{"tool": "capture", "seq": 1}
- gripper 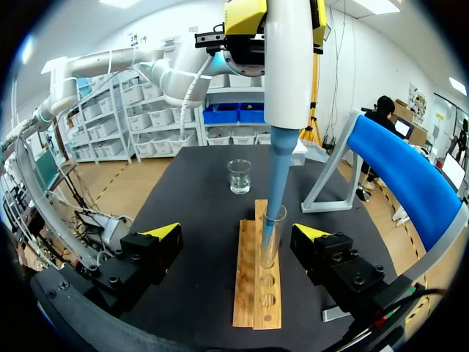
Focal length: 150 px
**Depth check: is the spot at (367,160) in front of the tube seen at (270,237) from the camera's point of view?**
nope

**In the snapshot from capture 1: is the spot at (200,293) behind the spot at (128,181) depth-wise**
nope

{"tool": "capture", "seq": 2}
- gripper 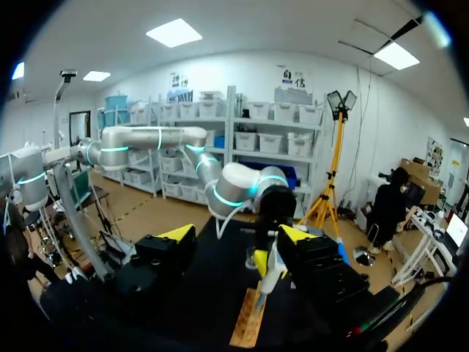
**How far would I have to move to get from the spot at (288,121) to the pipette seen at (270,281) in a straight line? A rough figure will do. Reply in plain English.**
The Euclidean distance from the spot at (288,121) to the pipette seen at (270,281) measures 1.8 meters.

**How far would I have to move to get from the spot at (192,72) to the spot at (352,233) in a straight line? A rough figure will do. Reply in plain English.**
The direct distance between the spot at (192,72) and the spot at (352,233) works out to 3.7 meters.

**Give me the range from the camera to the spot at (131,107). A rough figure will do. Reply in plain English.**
The spot at (131,107) lies at roughly 2.3 meters from the camera.

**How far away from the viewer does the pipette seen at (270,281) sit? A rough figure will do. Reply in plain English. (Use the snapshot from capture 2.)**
The pipette seen at (270,281) has a depth from the camera of 0.2 meters.

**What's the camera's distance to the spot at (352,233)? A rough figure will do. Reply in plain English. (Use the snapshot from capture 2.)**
The depth of the spot at (352,233) is 1.7 meters.

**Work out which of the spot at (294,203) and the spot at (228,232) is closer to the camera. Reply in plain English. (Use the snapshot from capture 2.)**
The nearer to the camera, of the spot at (294,203) and the spot at (228,232), is the spot at (294,203).

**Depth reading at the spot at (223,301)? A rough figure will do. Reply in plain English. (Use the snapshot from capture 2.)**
The spot at (223,301) has a depth from the camera of 0.4 meters.

